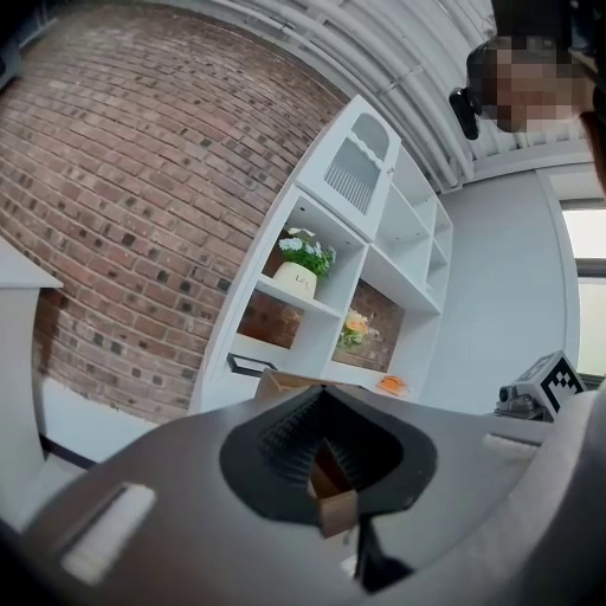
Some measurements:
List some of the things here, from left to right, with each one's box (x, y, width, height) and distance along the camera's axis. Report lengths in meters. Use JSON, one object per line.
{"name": "white shelf cabinet", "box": [191, 97, 262, 315], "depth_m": 0.515}
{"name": "black picture frame", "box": [227, 353, 50, 25], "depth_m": 0.449}
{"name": "brown cardboard box", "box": [256, 369, 96, 29], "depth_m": 0.191}
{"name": "white flower pot", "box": [273, 262, 44, 37], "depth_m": 0.467}
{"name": "orange flower bouquet", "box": [339, 309, 40, 38], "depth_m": 0.581}
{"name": "orange object", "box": [378, 375, 29, 22], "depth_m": 0.881}

